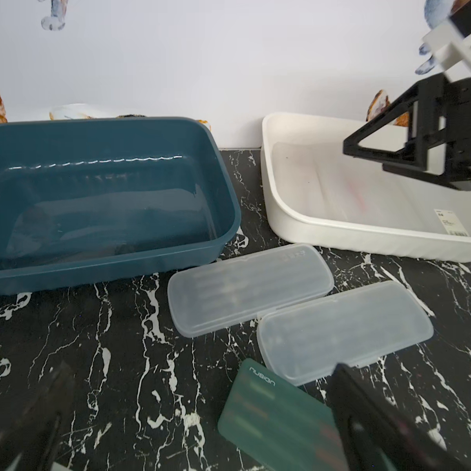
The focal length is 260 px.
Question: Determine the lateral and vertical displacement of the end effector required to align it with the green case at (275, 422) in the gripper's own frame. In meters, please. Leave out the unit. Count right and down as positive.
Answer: 0.07, 0.17

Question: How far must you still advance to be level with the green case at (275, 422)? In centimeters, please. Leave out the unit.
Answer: 8

